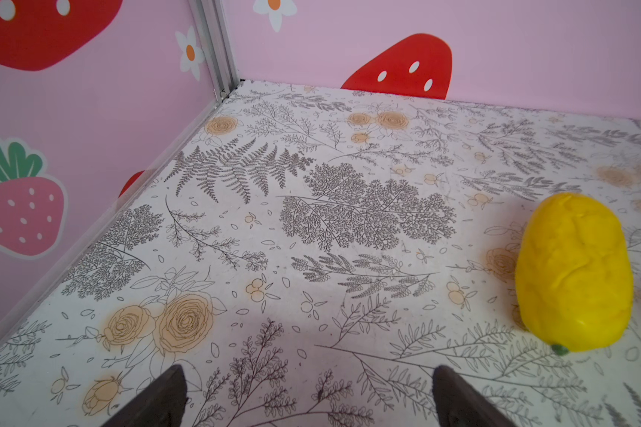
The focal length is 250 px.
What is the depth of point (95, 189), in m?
0.26
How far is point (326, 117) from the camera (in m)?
0.30
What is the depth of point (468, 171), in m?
0.23
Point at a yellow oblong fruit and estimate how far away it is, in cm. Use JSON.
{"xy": [574, 276], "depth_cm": 13.8}
